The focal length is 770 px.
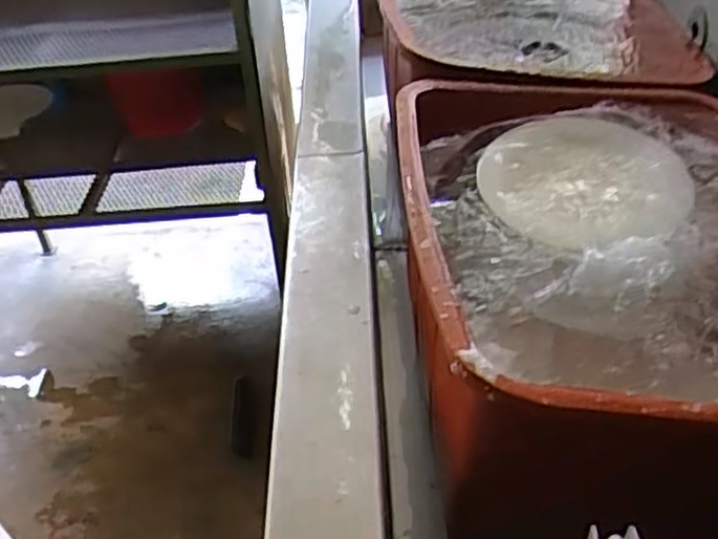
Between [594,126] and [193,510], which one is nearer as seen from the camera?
[594,126]

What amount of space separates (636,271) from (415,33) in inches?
22.98

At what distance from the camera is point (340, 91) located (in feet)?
4.04

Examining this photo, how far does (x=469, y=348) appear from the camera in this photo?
61.3 centimetres

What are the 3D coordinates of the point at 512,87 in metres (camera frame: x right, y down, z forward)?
(0.192, -0.228, 0.979)

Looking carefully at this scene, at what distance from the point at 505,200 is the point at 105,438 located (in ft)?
3.94

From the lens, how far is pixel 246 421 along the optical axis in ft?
5.44

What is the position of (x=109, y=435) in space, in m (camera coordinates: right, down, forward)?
(-0.555, 0.370, 1.706)

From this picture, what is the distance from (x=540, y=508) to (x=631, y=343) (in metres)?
0.18

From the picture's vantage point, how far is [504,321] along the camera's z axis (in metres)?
0.73

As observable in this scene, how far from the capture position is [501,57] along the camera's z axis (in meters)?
1.10

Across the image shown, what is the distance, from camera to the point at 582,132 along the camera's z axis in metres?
0.95

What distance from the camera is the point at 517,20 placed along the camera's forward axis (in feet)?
3.96

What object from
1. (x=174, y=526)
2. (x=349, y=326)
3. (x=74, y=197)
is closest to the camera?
(x=349, y=326)

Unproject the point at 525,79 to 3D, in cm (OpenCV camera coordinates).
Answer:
(21.2, -24.2, 99.3)

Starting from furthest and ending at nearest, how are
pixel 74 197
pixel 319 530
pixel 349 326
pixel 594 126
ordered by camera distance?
1. pixel 74 197
2. pixel 594 126
3. pixel 349 326
4. pixel 319 530

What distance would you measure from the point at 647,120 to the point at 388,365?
0.45m

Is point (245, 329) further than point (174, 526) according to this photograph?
Yes

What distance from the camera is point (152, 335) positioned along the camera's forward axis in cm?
191.8

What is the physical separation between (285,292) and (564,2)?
1.917ft

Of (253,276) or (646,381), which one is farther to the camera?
(253,276)

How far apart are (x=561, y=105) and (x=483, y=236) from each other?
9.85 inches

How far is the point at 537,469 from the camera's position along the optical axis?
726mm
